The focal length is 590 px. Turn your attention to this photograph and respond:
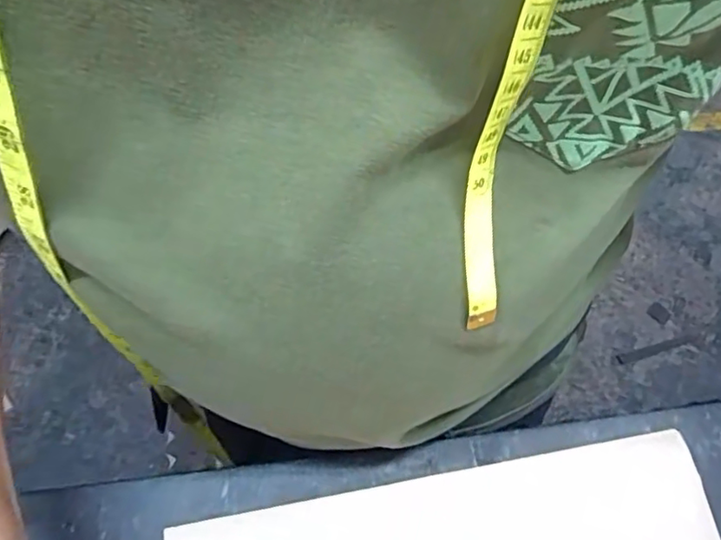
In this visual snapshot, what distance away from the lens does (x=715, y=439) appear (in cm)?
35.2

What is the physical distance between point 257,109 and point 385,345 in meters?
0.10

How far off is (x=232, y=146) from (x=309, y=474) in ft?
0.73

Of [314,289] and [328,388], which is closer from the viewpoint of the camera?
[314,289]

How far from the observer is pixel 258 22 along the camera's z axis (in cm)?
18.1

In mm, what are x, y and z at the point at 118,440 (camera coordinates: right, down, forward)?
(-509, 368, 1295)

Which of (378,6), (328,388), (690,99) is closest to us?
(378,6)

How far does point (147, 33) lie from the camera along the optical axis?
0.18 metres

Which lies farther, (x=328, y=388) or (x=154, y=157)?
(x=328, y=388)

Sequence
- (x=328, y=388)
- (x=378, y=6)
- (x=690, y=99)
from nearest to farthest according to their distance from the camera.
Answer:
(x=378, y=6) → (x=690, y=99) → (x=328, y=388)

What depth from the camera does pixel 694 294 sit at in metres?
1.38

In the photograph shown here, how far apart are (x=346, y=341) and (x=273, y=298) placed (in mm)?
34

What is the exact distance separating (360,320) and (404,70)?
94mm

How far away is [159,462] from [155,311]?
1.14 metres

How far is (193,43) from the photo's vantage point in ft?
0.60

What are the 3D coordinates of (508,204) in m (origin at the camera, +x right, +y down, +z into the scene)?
(0.057, -0.024, 0.217)

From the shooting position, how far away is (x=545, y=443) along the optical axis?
35.8 centimetres

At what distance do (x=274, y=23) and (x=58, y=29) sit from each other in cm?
6.2

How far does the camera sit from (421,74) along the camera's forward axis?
18.3cm

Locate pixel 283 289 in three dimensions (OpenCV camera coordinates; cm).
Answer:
(-2.7, 0.8, 22.1)

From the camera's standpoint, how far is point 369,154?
192mm

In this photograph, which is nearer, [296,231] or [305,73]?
[305,73]

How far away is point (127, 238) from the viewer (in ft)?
0.75
